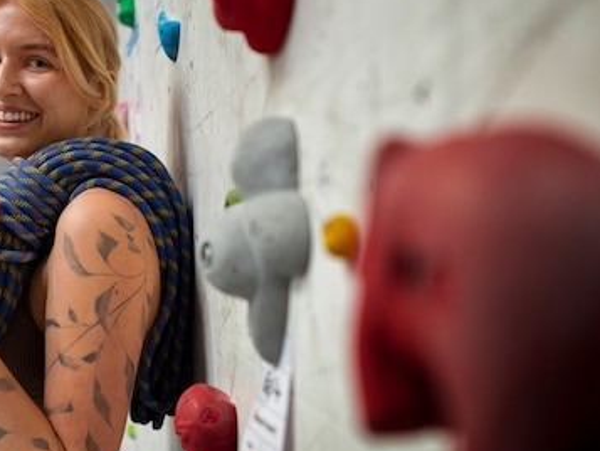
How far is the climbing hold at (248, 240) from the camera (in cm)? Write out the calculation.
Edge pixels: (286, 118), (269, 364)
Physical span ≈ 18.8 cm
Span in the image = √((286 - 269)² + (364 - 118)²) = 247 px
Focal length ≈ 830 px
Depth = focal length × physical span / span in the image = 830 × 18.8 / 247 = 63.2 cm
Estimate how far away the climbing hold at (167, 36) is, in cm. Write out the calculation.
Edge pixels: (162, 10), (174, 62)
Physical span ≈ 6.9 cm
Span in the image = √((174 - 162)² + (62 - 10)²) = 53 px
Depth = focal length × physical span / span in the image = 830 × 6.9 / 53 = 108.1 cm
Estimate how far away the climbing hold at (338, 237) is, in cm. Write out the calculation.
Edge pixels: (343, 213), (343, 260)
Physical span ≈ 2.8 cm
Span in the image = 260 - 213 = 47 px
Depth = focal length × physical span / span in the image = 830 × 2.8 / 47 = 49.4 cm
